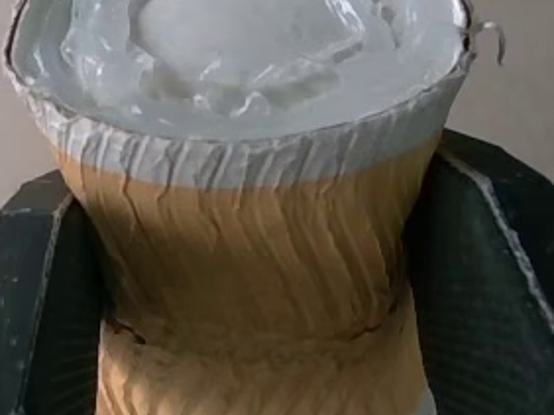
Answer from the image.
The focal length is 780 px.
Give the depth of the surface at x=164, y=207 relative to the camera. Answer in cm. Digits only. -> 7.8
distance the surface at x=164, y=207 and the surface at x=437, y=392
Answer in cm. Digits only. -> 3.6
Tell me the distance from the viewpoint to the surface at x=437, y=392. Answer in cm. Digits only. -> 8.9
What's the z-distance of the surface at x=376, y=408 from the camera in cm? Digits only. -> 10.0
In this image, is the surface at x=211, y=42 over 20 centimetres away from the camera? -> no
Camera distance of the surface at x=325, y=58 in cm? Digits only. -> 8.6
